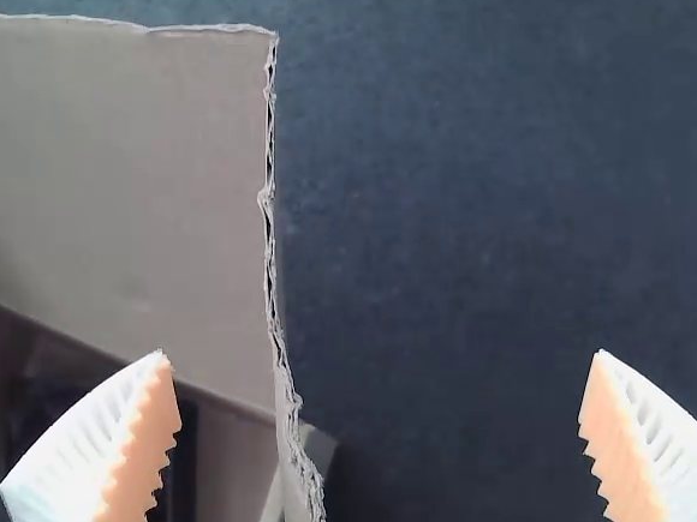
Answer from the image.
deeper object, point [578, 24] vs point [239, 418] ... Point [578, 24]
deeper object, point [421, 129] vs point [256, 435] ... Point [421, 129]
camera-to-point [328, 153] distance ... 33.3 centimeters
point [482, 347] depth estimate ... 29.3 centimeters
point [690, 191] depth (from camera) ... 31.0 centimeters
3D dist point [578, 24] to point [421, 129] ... 12.5 centimeters
